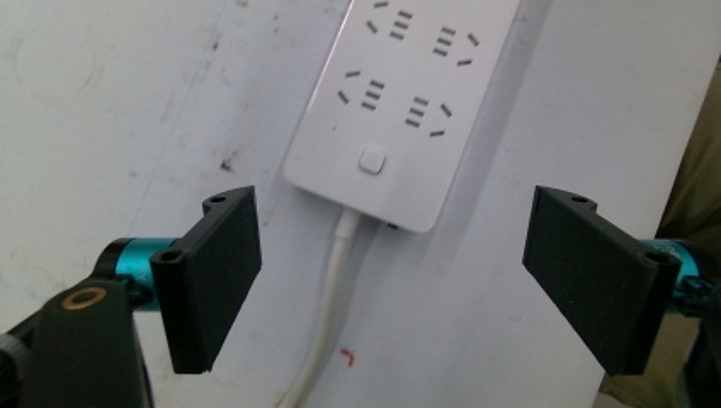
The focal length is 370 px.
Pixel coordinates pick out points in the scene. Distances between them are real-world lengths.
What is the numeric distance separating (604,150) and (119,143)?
30.0cm

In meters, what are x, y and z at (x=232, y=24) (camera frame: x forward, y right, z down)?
(0.230, -0.081, -0.113)

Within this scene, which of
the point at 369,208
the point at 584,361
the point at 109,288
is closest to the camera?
the point at 109,288

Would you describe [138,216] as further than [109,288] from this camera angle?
Yes

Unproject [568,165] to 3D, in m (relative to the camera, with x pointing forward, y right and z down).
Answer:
(0.225, 0.128, -0.024)

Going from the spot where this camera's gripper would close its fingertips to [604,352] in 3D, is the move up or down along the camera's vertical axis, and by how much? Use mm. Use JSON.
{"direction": "down", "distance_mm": 24}

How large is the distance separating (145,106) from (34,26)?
0.088 metres

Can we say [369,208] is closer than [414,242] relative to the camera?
Yes

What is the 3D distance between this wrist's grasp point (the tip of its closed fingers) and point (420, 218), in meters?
0.085

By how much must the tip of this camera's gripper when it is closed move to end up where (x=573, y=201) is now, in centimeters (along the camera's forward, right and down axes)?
(-1.8, 4.6, -0.8)

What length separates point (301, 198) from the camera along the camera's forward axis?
22.5 cm

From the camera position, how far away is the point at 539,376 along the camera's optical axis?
0.220 meters

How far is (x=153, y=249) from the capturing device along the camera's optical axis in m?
0.082

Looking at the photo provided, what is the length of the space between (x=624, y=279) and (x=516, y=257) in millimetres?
158

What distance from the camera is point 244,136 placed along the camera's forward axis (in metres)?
0.227

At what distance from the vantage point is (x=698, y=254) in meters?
0.079

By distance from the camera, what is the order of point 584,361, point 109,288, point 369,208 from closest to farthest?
point 109,288 → point 369,208 → point 584,361

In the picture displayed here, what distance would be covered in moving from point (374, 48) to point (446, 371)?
0.191 metres

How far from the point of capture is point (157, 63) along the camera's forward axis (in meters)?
0.230

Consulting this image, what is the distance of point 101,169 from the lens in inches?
8.93

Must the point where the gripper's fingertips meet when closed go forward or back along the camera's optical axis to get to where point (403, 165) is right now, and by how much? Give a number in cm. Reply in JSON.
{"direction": "forward", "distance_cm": 8.4}

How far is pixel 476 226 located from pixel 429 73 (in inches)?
3.70

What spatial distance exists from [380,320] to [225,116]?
0.514ft

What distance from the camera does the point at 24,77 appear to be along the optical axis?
0.755ft

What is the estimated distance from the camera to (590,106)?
227mm

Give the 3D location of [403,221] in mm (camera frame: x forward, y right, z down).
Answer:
(196, 23, 9)

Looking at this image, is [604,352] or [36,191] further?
[36,191]
